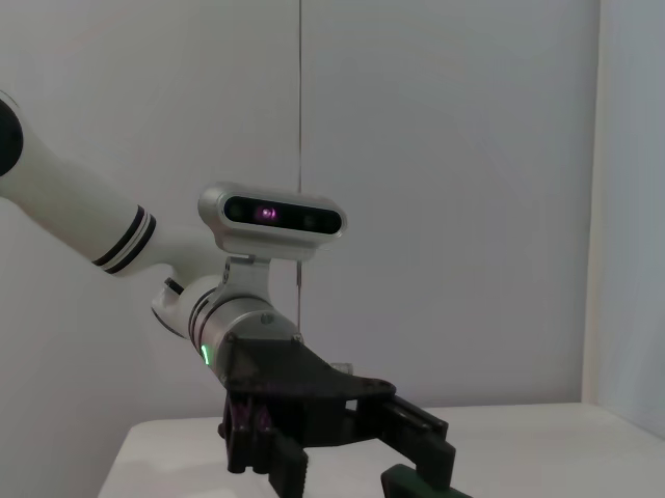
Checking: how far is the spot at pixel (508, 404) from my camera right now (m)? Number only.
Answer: 0.780
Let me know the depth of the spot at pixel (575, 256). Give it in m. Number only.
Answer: 0.777
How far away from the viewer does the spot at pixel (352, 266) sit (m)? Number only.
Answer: 0.738
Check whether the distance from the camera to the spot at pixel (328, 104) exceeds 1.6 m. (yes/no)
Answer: no
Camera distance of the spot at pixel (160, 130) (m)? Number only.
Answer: 0.685
